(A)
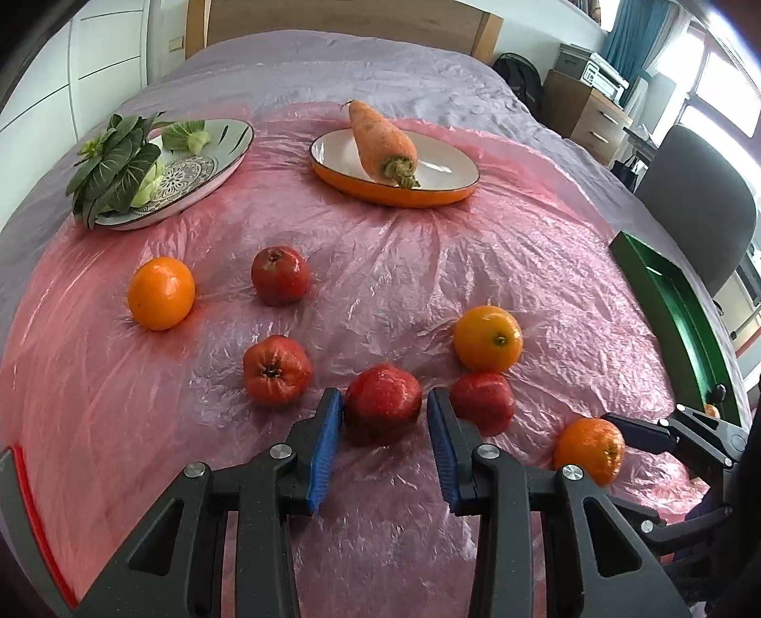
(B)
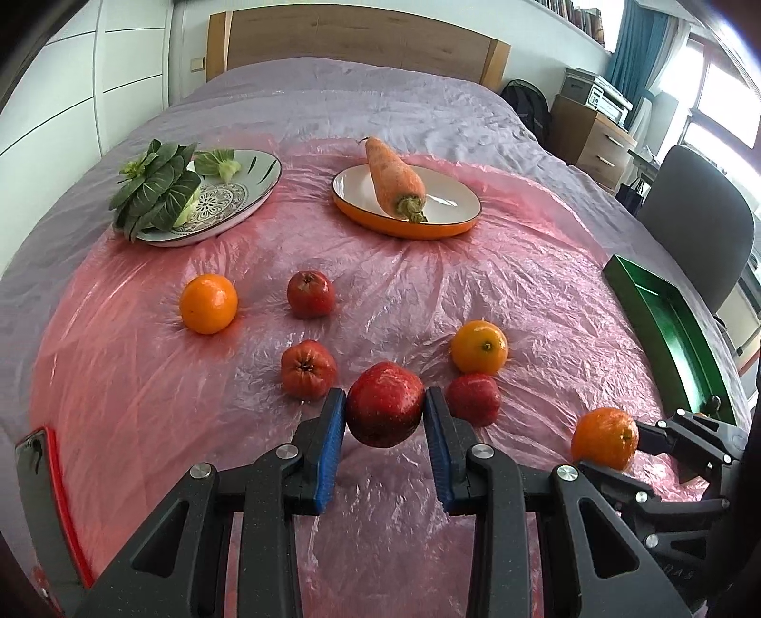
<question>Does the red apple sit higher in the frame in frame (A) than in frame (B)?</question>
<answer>no</answer>
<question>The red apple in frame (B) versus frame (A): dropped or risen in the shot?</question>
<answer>risen</answer>
